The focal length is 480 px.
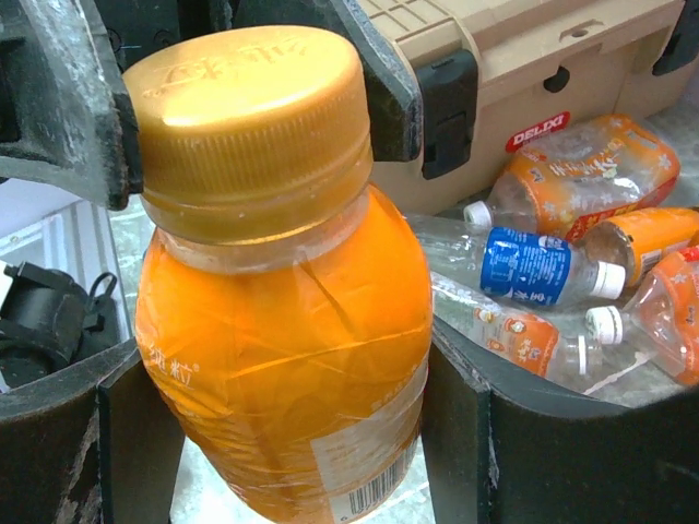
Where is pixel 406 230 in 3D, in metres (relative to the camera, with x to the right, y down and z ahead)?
(0.011, -0.006, 0.091)

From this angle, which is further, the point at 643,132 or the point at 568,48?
the point at 643,132

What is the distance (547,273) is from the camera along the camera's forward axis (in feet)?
1.355

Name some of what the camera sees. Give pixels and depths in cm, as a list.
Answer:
- orange bottle [285,284]: 7.4 cm

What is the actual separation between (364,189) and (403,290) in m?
0.019

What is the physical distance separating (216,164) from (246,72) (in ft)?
0.054

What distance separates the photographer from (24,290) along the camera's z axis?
14.50 inches

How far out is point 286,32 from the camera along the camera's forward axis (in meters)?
0.079

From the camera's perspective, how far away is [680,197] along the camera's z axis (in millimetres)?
507

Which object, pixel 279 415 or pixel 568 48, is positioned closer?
pixel 279 415

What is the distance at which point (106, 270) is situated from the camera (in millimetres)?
565

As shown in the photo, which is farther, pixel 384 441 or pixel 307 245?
pixel 384 441

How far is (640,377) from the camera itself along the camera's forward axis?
405 mm

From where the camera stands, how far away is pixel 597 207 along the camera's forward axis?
1.459 feet

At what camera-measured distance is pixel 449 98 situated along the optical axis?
378 millimetres

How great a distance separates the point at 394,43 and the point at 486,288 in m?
0.225

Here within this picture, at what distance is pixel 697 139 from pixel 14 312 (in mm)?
708

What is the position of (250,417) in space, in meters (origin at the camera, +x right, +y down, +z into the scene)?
(-0.017, 0.026, 0.078)
